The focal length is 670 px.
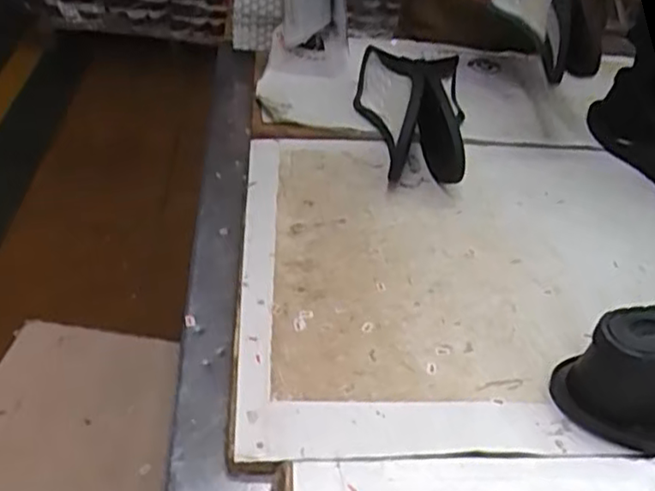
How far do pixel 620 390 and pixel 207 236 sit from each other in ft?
1.269

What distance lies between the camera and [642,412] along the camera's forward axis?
474 mm

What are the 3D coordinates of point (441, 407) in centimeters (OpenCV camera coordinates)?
(8.2, 11.7, 48.6)

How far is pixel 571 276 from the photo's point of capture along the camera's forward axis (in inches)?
24.24

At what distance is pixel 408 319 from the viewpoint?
55.7cm

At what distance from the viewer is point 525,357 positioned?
20.85 inches

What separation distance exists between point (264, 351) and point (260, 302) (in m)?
0.052

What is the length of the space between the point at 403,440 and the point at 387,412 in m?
0.028

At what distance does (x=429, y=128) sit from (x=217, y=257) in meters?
0.249

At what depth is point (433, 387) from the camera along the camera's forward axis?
1.643 feet

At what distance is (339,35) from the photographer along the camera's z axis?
2.942 feet

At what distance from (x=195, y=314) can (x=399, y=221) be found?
22.3 centimetres

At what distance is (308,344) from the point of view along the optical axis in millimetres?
530

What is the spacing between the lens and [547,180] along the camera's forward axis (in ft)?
2.421

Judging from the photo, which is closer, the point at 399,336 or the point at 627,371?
the point at 627,371

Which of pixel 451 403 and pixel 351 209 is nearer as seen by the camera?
pixel 451 403

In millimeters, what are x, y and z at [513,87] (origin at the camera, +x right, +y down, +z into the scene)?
(253, -214, 908)

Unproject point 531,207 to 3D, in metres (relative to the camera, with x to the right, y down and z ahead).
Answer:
(0.214, -0.040, 0.701)

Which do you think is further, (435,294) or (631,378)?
(435,294)

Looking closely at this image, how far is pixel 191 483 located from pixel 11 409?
15.65 inches

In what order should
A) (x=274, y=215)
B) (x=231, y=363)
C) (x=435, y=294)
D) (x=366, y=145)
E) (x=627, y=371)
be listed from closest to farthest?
(x=627, y=371), (x=231, y=363), (x=435, y=294), (x=274, y=215), (x=366, y=145)

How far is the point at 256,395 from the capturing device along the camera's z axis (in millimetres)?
487

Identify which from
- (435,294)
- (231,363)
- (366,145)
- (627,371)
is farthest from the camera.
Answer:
(366,145)
